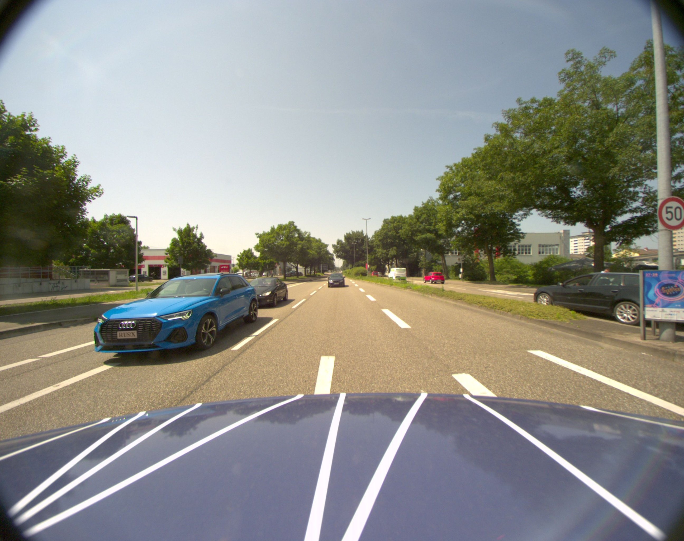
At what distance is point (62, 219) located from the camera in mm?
10146

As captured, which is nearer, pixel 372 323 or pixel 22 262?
pixel 372 323

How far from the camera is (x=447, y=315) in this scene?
8.50m

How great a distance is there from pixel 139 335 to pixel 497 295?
17483mm

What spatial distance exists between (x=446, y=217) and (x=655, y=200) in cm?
1488

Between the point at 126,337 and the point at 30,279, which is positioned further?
the point at 30,279

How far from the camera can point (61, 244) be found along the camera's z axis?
10.6m

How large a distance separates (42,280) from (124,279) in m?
5.80

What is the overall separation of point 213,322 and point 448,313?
7642 millimetres

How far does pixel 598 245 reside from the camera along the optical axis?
16.7 metres

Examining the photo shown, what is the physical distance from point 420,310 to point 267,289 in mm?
6890

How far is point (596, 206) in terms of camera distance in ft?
51.0

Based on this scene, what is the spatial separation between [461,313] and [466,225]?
2397 cm

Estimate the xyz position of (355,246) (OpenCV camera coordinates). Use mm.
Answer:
(3944, -8540, 76949)

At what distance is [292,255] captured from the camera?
4666cm

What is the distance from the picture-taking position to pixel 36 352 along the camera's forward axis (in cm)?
575

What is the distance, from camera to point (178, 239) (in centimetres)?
3441

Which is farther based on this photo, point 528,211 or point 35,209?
point 528,211

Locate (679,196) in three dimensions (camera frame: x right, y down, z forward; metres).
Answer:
(18.36, -4.20, 13.14)

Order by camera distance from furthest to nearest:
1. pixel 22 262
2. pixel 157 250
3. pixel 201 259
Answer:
pixel 157 250 → pixel 201 259 → pixel 22 262

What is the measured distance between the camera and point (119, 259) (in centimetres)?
2910

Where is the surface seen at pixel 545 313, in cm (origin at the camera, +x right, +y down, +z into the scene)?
(574, 114, 682)

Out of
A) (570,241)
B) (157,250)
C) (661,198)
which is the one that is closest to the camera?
(661,198)
